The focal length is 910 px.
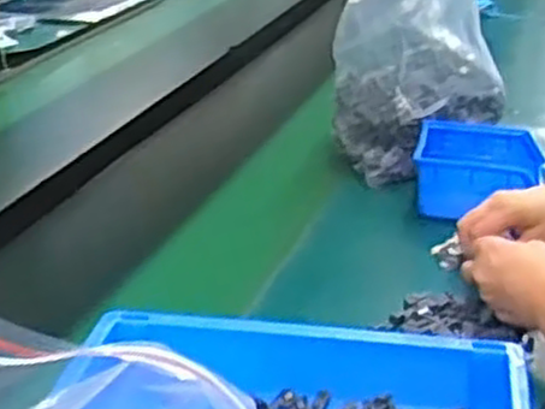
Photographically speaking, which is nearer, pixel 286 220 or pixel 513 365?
pixel 513 365

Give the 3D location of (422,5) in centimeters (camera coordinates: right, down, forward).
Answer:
(18.3, -24.3, 108.7)

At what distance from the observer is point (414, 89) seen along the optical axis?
104.3 centimetres

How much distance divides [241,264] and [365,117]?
259 millimetres

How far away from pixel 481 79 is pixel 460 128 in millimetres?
79

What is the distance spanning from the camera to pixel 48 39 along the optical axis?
1.809 m

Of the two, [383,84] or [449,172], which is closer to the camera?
[449,172]

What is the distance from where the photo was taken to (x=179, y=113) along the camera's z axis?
138.2 centimetres

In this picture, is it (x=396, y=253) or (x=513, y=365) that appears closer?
(x=513, y=365)

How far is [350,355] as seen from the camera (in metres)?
0.683

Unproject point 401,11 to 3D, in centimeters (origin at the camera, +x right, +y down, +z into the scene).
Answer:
(15.4, -23.1, 106.9)

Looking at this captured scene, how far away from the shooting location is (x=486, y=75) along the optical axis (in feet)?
3.424

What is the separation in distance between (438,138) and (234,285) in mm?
299

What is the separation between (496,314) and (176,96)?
73.2 cm

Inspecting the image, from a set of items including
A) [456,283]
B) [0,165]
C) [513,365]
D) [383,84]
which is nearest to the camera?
[513,365]

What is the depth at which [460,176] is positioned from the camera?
93.6 cm

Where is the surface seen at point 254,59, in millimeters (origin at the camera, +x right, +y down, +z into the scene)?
(-31, -253, 1577)

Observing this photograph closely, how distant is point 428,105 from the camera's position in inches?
40.61

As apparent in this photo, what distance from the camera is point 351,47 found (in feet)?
3.471

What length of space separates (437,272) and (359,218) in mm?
135

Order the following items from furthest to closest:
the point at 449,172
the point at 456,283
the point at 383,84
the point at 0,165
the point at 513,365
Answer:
1. the point at 0,165
2. the point at 383,84
3. the point at 449,172
4. the point at 456,283
5. the point at 513,365

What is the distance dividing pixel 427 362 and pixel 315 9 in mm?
1212

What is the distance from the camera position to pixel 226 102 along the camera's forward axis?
1423 mm
